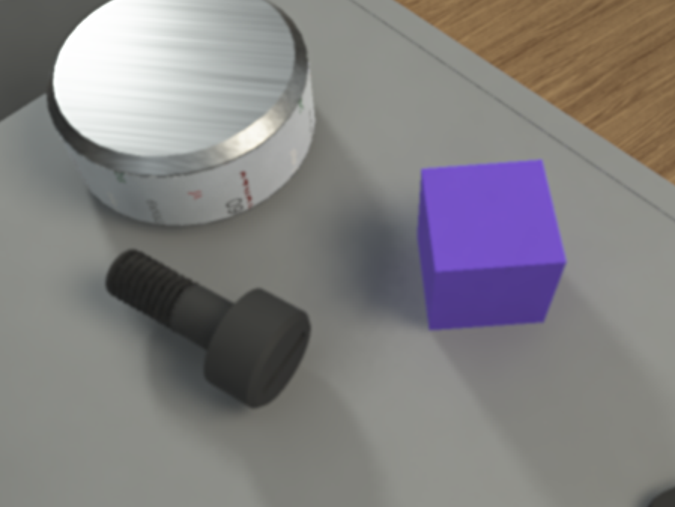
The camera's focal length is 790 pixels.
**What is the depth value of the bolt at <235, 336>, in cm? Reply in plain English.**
From where the picture was taken, the bolt at <235, 336> is about 20.6cm away.

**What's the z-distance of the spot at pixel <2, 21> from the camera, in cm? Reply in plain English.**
The picture puts the spot at pixel <2, 21> at a depth of 33.9cm.

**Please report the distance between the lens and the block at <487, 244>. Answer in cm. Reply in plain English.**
From the lens, the block at <487, 244> is about 21.2cm away.

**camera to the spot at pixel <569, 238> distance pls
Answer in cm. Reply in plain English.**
Along the camera's viewing axis, the spot at pixel <569, 238> is 25.2cm out.

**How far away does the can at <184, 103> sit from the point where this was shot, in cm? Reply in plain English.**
The scene depth at the can at <184, 103> is 24.4cm.

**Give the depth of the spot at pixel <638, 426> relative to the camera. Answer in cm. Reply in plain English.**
The distance from the camera to the spot at pixel <638, 426> comes out to 21.8cm.

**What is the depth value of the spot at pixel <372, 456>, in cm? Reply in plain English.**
In this image, the depth of the spot at pixel <372, 456> is roughly 21.7cm.

